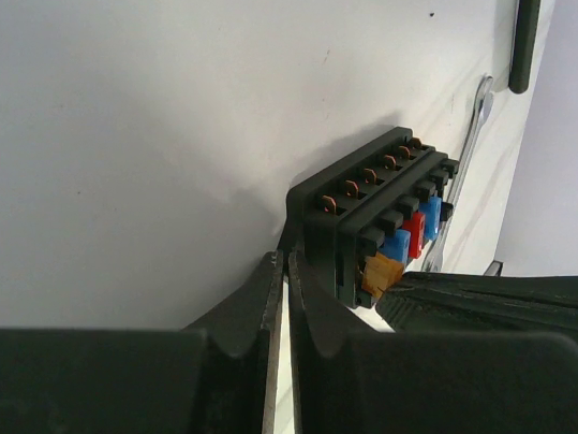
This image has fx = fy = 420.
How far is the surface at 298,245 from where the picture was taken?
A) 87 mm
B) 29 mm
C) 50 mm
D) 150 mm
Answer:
D
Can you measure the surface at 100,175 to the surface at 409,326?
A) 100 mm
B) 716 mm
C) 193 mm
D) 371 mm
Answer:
A
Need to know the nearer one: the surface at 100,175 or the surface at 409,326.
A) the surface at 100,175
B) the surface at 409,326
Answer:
A
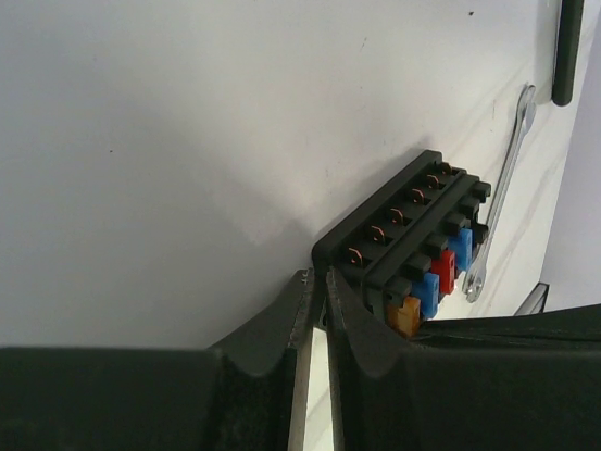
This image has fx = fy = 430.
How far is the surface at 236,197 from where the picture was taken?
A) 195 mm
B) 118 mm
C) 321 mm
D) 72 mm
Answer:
B
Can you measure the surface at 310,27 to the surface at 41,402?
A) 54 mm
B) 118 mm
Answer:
B
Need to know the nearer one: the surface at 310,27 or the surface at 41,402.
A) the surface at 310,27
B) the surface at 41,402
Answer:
B
